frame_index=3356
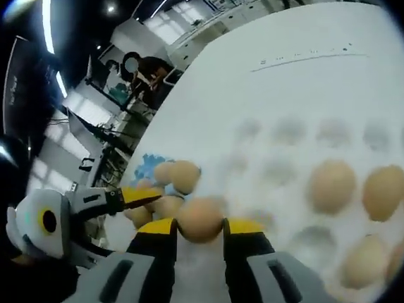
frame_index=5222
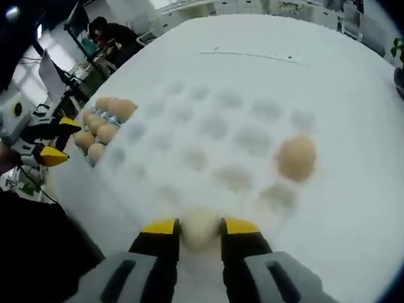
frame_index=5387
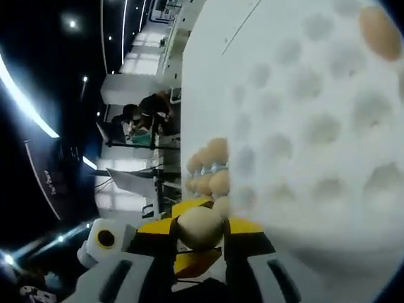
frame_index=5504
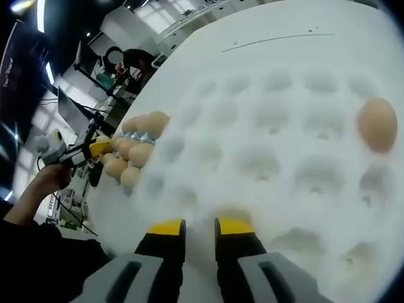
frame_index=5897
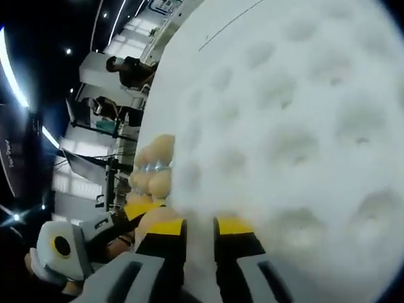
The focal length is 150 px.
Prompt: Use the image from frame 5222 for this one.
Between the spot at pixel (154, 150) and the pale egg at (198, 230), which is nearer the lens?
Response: It looks like the pale egg at (198, 230) is nearer.

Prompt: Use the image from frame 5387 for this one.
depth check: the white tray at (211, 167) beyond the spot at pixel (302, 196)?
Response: Yep.

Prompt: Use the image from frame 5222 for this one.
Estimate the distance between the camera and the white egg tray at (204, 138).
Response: That's 17.6 centimeters.

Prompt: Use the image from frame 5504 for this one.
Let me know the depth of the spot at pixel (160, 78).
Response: The spot at pixel (160, 78) sits about 52.5 centimeters away.

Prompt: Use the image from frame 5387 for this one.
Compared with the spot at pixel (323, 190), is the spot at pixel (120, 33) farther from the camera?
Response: Yep.

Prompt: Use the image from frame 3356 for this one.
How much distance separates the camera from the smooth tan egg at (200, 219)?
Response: Estimated at 10.6 centimeters.

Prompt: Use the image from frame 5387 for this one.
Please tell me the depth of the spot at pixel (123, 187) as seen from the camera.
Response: I'd estimate 81.5 centimeters.

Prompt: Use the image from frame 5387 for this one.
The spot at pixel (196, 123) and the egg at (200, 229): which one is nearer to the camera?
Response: The egg at (200, 229) is closer to the camera.

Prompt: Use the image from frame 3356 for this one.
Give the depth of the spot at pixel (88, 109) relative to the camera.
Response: It's about 313.5 centimeters away.

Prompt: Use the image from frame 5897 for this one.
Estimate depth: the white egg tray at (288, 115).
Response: Around 8.6 centimeters.

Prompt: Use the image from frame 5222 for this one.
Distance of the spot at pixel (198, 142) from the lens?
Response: I'd say 17.6 centimeters.

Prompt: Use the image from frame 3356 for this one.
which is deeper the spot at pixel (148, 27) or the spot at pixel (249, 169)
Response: The spot at pixel (148, 27) is the more distant one.

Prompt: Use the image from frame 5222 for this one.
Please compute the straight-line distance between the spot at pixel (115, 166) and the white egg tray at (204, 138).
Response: That's roughly 13.7 centimeters.

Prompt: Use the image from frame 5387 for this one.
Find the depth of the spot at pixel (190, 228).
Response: Roughly 10.4 centimeters.

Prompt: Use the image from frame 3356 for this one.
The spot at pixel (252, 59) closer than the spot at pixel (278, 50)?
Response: Nope.

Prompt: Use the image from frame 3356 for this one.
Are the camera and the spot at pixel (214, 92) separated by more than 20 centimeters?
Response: Yep.

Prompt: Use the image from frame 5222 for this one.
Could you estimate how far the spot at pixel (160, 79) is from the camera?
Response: Roughly 33.5 centimeters.

